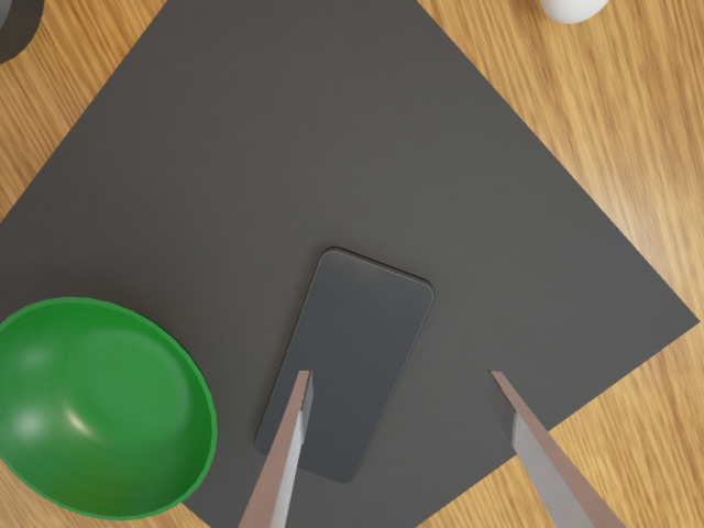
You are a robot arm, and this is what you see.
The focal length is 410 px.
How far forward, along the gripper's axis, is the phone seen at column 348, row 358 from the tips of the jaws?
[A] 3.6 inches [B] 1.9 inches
A
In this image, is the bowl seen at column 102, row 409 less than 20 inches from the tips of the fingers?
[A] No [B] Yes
B
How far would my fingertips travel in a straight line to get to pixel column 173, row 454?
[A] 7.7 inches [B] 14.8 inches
A
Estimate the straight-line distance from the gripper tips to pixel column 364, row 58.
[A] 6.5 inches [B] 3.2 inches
A
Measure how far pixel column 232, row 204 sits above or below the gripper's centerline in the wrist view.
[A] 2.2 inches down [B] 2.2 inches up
B
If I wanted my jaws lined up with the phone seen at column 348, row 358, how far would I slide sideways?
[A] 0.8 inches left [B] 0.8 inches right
A
